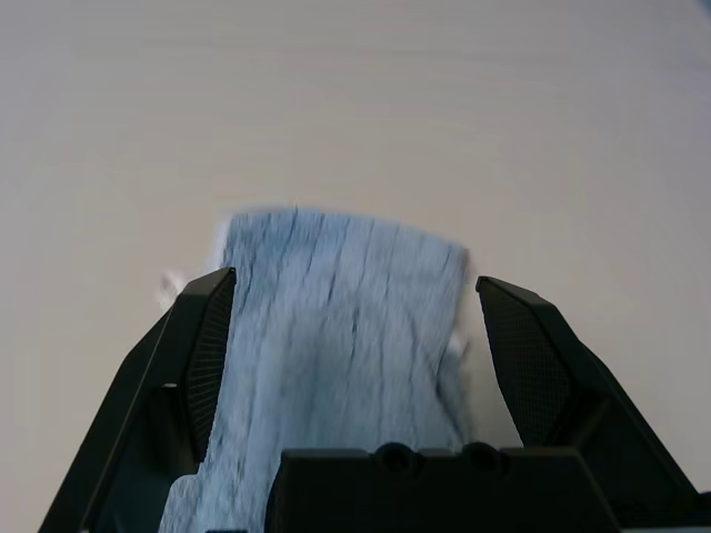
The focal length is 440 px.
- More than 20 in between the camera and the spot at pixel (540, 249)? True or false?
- False.
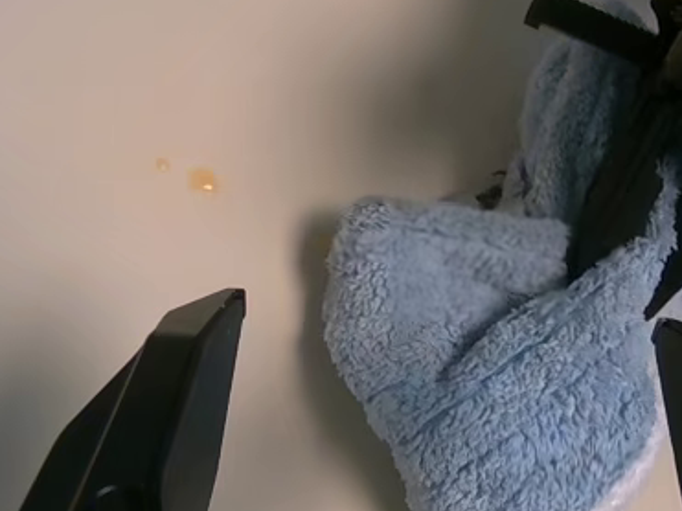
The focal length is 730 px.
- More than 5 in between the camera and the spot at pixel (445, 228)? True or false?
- True.
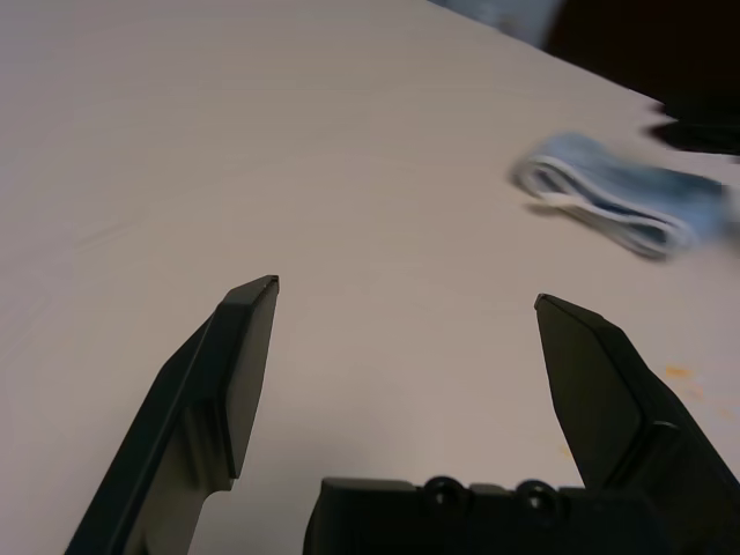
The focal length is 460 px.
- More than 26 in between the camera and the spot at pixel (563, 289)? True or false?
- False.
